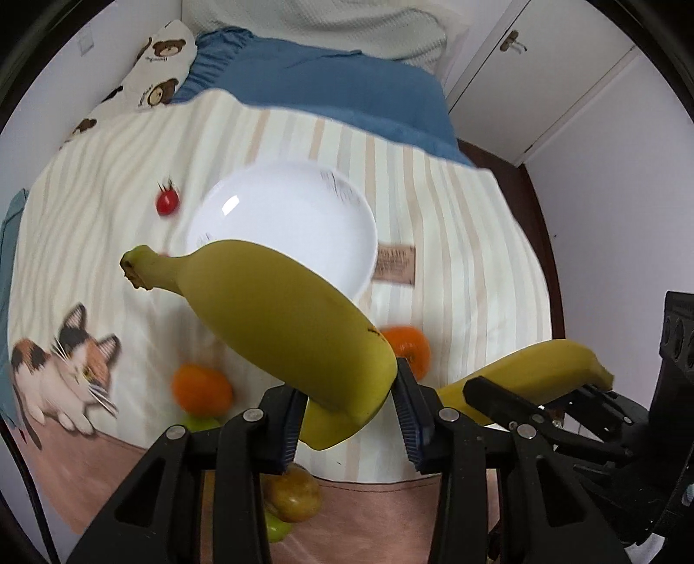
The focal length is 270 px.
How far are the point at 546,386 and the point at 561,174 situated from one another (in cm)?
205.0

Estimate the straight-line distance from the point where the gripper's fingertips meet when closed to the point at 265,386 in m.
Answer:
0.16

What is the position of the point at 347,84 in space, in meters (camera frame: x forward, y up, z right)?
(0.866, 0.867, -0.001)

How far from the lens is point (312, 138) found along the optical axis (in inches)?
13.32

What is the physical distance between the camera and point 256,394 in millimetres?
249

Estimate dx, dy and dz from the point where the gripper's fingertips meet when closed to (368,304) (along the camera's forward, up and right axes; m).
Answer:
(0.160, 0.023, 0.022)

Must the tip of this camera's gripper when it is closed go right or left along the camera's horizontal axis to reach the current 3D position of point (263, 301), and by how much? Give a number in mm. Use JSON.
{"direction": "left", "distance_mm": 24}

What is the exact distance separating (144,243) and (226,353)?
0.16 m

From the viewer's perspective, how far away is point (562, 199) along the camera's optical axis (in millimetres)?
1326

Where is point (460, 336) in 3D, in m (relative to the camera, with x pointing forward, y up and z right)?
(0.288, -0.051, 0.131)

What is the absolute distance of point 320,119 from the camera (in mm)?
342

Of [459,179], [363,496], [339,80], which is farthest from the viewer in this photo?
[339,80]

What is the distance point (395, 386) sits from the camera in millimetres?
98

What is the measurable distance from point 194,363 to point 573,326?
192.6 cm

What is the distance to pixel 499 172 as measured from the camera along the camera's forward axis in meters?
1.69

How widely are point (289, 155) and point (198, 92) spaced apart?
847mm

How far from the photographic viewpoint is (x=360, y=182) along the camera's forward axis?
0.34m

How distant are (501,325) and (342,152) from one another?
321mm

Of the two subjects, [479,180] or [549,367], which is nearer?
[549,367]

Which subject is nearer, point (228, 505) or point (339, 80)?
point (228, 505)

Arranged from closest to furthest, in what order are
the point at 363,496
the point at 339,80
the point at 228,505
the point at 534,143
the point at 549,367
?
the point at 228,505
the point at 549,367
the point at 363,496
the point at 339,80
the point at 534,143

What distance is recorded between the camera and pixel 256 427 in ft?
0.23

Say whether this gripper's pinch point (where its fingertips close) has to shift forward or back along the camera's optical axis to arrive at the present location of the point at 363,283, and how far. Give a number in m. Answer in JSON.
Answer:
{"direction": "forward", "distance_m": 0.149}

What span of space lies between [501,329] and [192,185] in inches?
16.73

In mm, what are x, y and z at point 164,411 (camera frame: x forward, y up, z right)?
(211, -123, -192)

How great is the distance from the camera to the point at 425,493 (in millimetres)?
237

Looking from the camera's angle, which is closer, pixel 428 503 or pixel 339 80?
pixel 428 503
